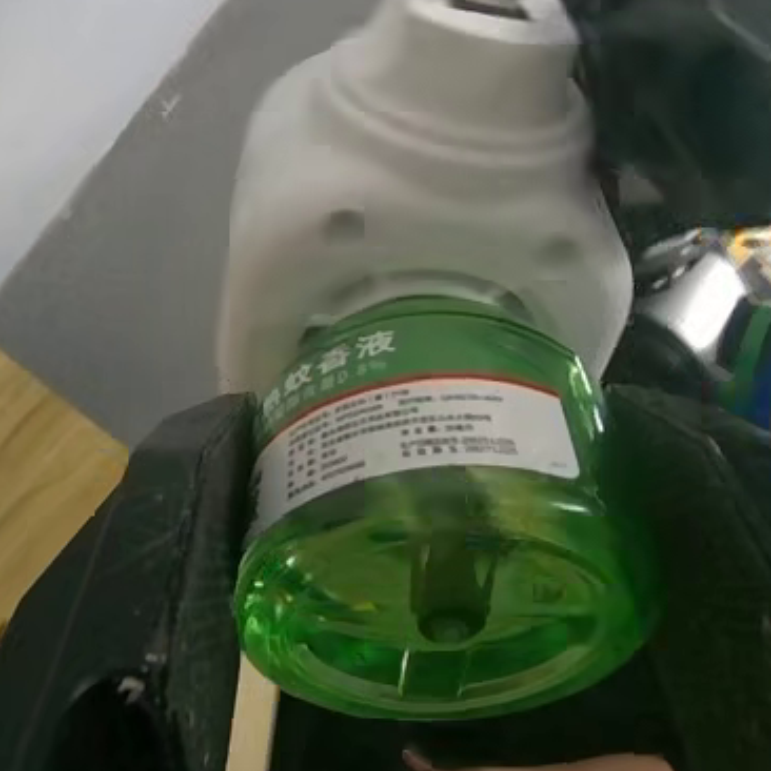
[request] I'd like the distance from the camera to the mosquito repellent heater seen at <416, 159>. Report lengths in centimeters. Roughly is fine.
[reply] approx. 10 centimeters
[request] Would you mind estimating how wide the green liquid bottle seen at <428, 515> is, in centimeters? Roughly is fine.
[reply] approx. 3 centimeters
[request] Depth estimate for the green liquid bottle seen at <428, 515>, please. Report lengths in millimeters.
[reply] approx. 73 millimeters
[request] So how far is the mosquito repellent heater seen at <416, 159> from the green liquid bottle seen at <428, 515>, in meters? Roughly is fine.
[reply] approx. 0.04 meters
